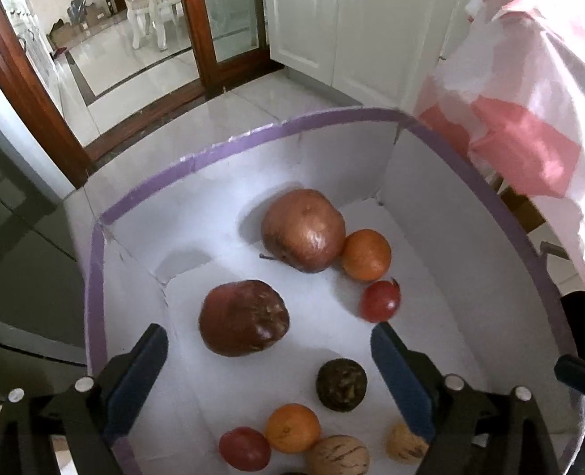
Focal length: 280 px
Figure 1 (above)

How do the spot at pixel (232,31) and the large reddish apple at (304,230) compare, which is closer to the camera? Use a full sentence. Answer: Of the large reddish apple at (304,230) and the spot at pixel (232,31), the one nearer the lens is the large reddish apple at (304,230).
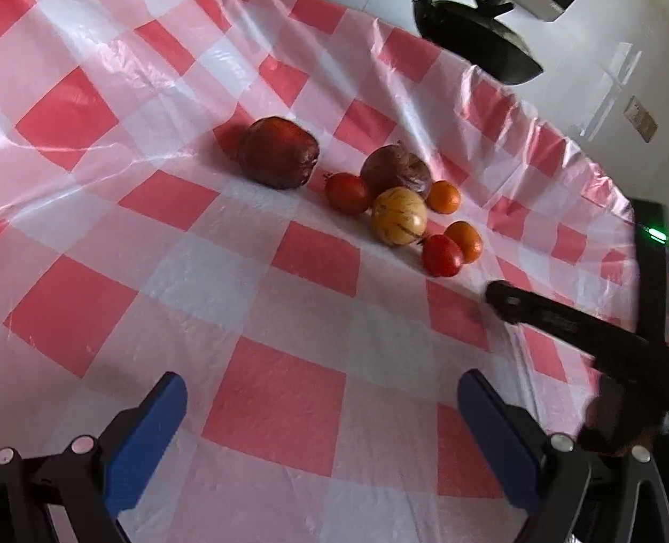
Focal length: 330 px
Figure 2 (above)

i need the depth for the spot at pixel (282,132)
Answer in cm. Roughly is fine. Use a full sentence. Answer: Measured from the camera, the spot at pixel (282,132) is 24 cm away.
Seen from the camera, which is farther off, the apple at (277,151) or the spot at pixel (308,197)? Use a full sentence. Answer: Between the apple at (277,151) and the spot at pixel (308,197), the one lying at greater depth is the spot at pixel (308,197).
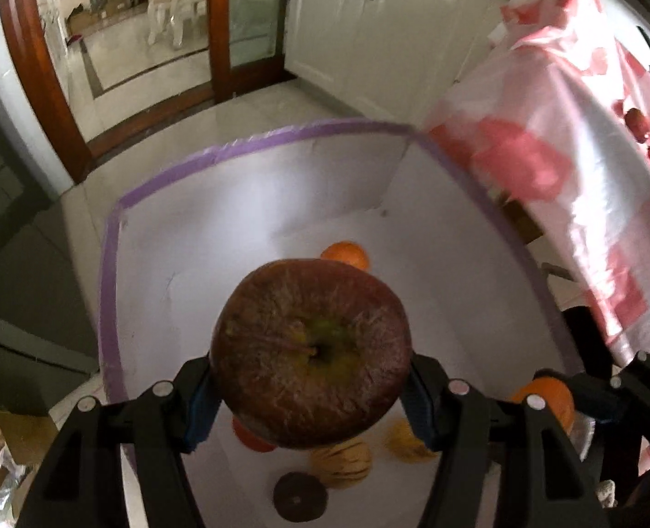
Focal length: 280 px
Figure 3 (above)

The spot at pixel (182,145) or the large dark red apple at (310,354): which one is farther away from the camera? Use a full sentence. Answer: From the camera's viewpoint, the farther of the spot at pixel (182,145) and the large dark red apple at (310,354) is the spot at pixel (182,145).
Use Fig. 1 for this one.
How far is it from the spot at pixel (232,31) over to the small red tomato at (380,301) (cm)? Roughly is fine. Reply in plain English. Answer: Straight-line distance, the spot at pixel (232,31) to the small red tomato at (380,301): 141 cm.
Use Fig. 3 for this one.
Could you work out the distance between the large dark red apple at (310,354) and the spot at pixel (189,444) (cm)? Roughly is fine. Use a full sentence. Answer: The segment joining the large dark red apple at (310,354) and the spot at pixel (189,444) has a length of 4 cm.
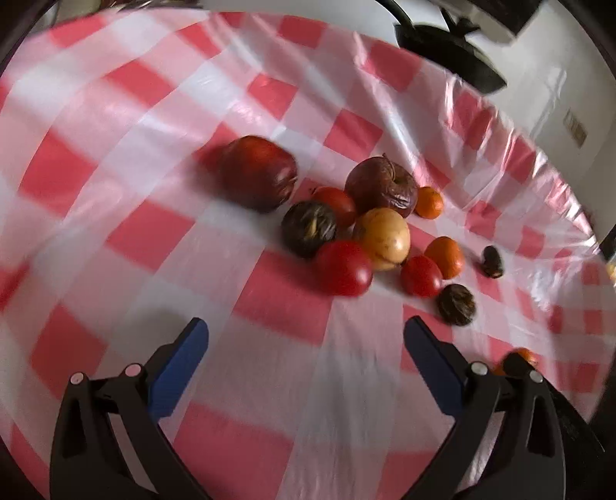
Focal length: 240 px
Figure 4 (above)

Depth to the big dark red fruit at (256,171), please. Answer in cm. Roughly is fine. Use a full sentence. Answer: In this image, the depth of the big dark red fruit at (256,171) is roughly 16 cm.
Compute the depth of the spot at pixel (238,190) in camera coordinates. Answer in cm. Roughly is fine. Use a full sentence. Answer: The spot at pixel (238,190) is at a depth of 17 cm.
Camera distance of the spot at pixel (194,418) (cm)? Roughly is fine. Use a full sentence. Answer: The spot at pixel (194,418) has a depth from the camera of 9 cm.
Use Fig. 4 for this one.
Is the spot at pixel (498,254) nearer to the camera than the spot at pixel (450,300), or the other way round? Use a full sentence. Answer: Between the spot at pixel (498,254) and the spot at pixel (450,300), the nearer to the camera turns out to be the spot at pixel (450,300).
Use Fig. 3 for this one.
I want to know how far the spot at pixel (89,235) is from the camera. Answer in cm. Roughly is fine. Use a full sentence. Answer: Along the camera's viewing axis, the spot at pixel (89,235) is 70 cm out.
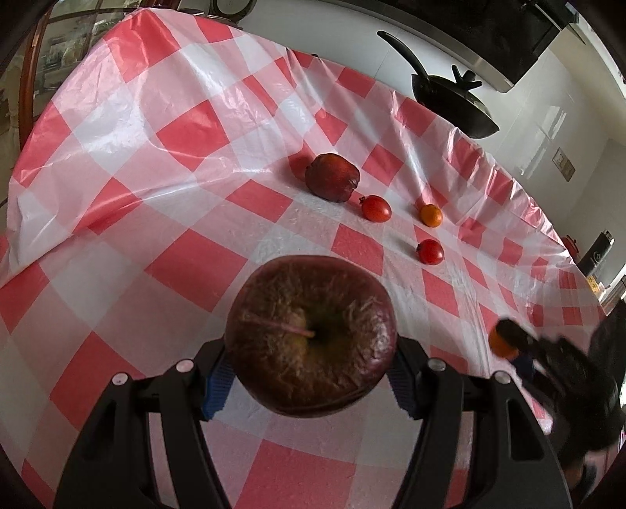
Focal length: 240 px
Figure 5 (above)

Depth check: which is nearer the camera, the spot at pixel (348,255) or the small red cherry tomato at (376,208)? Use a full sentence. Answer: Between the spot at pixel (348,255) and the small red cherry tomato at (376,208), the one more in the foreground is the spot at pixel (348,255).
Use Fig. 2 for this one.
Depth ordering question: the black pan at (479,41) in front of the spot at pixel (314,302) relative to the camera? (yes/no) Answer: No
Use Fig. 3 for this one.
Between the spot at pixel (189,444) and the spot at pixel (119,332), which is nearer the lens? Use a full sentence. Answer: Comparing the spot at pixel (119,332) with the spot at pixel (189,444), the nearer to the camera is the spot at pixel (189,444).
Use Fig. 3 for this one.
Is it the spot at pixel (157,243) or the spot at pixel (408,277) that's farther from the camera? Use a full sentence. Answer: Looking at the spot at pixel (157,243) and the spot at pixel (408,277), the one further back is the spot at pixel (408,277).
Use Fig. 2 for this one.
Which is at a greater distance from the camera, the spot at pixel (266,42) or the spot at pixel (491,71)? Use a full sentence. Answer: Of the spot at pixel (266,42) and the spot at pixel (491,71), the more remote from the camera is the spot at pixel (491,71).
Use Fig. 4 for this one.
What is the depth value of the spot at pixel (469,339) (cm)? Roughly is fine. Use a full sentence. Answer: As far as I can tell, the spot at pixel (469,339) is 17 cm from the camera.
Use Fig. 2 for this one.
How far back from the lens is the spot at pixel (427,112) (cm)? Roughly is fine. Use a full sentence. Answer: From the lens, the spot at pixel (427,112) is about 34 cm away.
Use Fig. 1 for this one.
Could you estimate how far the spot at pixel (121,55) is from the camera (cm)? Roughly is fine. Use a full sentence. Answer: As far as I can tell, the spot at pixel (121,55) is 163 cm from the camera.
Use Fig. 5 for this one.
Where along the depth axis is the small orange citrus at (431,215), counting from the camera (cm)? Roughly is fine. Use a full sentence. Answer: From where the picture was taken, the small orange citrus at (431,215) is about 37 cm away.
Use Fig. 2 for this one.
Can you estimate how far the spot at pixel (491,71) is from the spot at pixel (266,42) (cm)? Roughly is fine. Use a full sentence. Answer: The distance from the spot at pixel (266,42) to the spot at pixel (491,71) is 45 cm.
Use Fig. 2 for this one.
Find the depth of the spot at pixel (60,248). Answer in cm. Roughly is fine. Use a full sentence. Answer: The distance from the camera to the spot at pixel (60,248) is 14 cm.
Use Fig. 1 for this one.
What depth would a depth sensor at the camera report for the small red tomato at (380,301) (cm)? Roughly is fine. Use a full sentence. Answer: The z-distance from the camera to the small red tomato at (380,301) is 21 cm.
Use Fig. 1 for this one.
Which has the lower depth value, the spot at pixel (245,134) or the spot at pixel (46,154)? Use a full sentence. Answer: Looking at the spot at pixel (245,134) and the spot at pixel (46,154), what sits nearer the lens is the spot at pixel (245,134).
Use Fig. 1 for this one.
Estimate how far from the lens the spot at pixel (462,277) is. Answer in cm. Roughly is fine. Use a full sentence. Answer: The spot at pixel (462,277) lies at roughly 20 cm from the camera.
